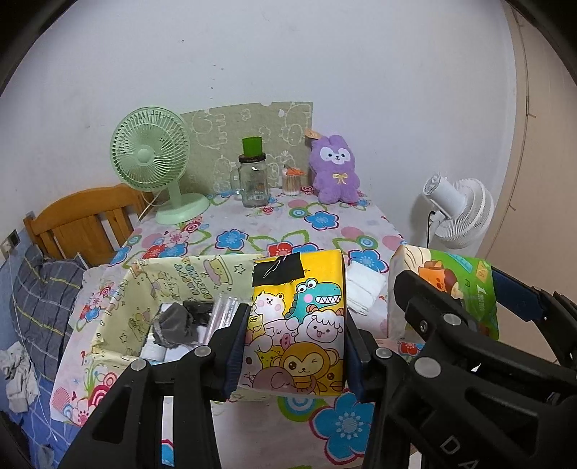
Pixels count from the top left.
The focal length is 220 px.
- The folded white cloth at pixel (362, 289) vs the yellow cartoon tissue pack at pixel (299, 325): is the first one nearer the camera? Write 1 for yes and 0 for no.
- 0
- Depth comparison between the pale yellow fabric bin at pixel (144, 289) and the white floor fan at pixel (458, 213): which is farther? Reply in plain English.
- The white floor fan is more distant.
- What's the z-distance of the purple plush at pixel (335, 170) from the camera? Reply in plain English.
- Maybe 57.6 cm.
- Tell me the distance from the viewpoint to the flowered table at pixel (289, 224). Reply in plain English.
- 51.9 cm, roughly.
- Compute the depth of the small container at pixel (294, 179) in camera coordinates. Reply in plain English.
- Roughly 62.1 cm from the viewpoint.
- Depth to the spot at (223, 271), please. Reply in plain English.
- Somewhere near 27.9 cm.
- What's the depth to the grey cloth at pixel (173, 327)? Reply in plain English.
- Somewhere near 23.5 cm.
